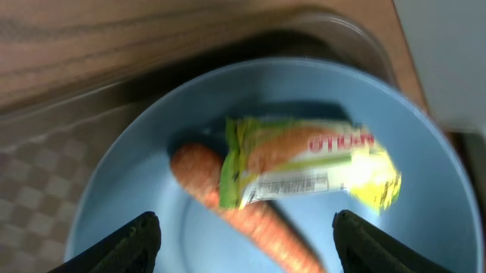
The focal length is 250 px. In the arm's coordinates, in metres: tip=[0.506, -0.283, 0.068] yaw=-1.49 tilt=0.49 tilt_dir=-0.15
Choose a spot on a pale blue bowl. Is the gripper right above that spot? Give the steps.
Pale blue bowl: pixel (299, 87)
Spot straight below the gripper: (234, 202)
Gap right in the image: about 0.036 m
Gap up in the image: about 0.062 m
Image right, in the arm's axes = (cos(yaw), sin(yaw)) = (cos(-1.49), sin(-1.49)) = (0.081, -0.997)
Image up, in the arm's axes = (-sin(yaw), cos(yaw)) = (0.997, 0.081)
Move = gap right * image right + gap up * image up = 0.036 * (0.081, -0.997) + 0.062 * (0.997, 0.081) = (0.065, -0.031) m
New position = tip + move = (0.506, -0.283) + (0.065, -0.031) = (0.571, -0.314) m
Length of the move = sqrt(0.065^2 + (-0.031)^2) = 0.072 m
Lined up (within 0.02 m)? 0.072 >= 0.02, so no
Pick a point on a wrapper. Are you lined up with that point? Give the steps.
Wrapper: pixel (294, 156)
Spot straight below the gripper: (234, 202)
Gap right in the image: about 0.028 m
Gap up in the image: about 0.025 m
Image right, in the arm's axes = (cos(yaw), sin(yaw)) = (cos(-1.49), sin(-1.49)) = (0.081, -0.997)
Image up, in the arm's axes = (-sin(yaw), cos(yaw)) = (0.997, 0.081)
Move = gap right * image right + gap up * image up = 0.028 * (0.081, -0.997) + 0.025 * (0.997, 0.081) = (0.027, -0.026) m
New position = tip + move = (0.506, -0.283) + (0.027, -0.026) = (0.533, -0.309) m
Length of the move = sqrt(0.027^2 + (-0.026)^2) = 0.037 m
Lined up (within 0.02 m)? 0.037 >= 0.02, so no
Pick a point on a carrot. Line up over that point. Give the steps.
Carrot: pixel (196, 164)
Spot straight below the gripper: (234, 202)
Gap right in the image: about -0.020 m
Gap up in the image: about 0.020 m
Image right, in the arm's axes = (cos(yaw), sin(yaw)) = (cos(-1.49), sin(-1.49)) = (0.081, -0.997)
Image up, in the arm's axes = (-sin(yaw), cos(yaw)) = (0.997, 0.081)
Move = gap right * image right + gap up * image up = -0.020 * (0.081, -0.997) + 0.020 * (0.997, 0.081) = (0.018, 0.022) m
New position = tip + move = (0.506, -0.283) + (0.018, 0.022) = (0.524, -0.261) m
Length of the move = sqrt(0.018^2 + 0.022^2) = 0.028 m
Already lined up (within 0.02 m)? 0.028 >= 0.02, so no
